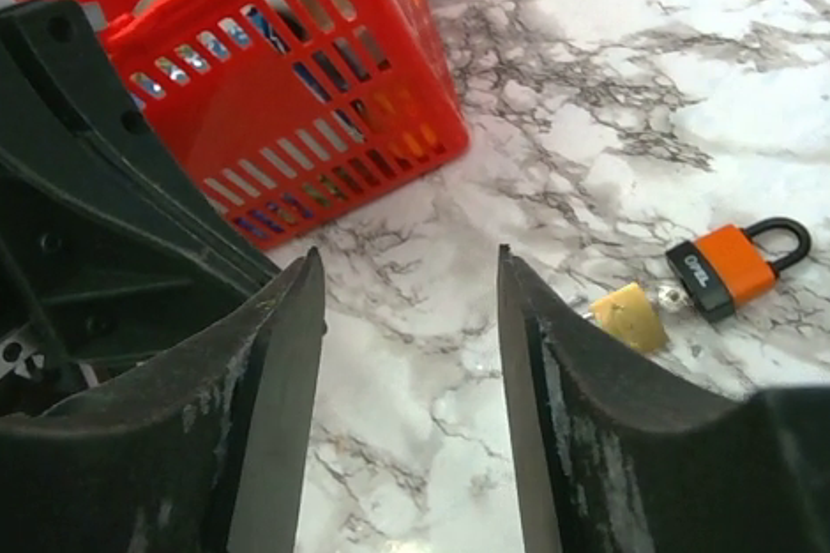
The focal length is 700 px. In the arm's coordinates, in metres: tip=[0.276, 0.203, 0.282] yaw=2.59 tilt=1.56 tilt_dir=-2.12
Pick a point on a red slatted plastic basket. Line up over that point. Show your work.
Red slatted plastic basket: pixel (294, 129)
Where the gripper would land: (662, 534)
Gap right in the picture ≈ -0.169 m
Gap up in the picture ≈ 0.244 m
Picture right, in the arm's axes = (cos(yaw), sin(yaw)) = (cos(2.59), sin(2.59)) = (-0.852, 0.524)
Picture up, in the arm's axes = (-sin(yaw), cos(yaw)) = (-0.524, -0.852)
Move = gap right · picture right + gap up · picture up = -0.169 · (-0.852, 0.524) + 0.244 · (-0.524, -0.852) = (0.016, -0.296) m
Goal = tip + move = (0.276, 0.203) + (0.016, -0.296) = (0.292, -0.093) m
Length of the move = √(0.016² + (-0.296)²) = 0.296 m
Lined up already (within 0.02 m)? 0.296 ≥ 0.02, so no
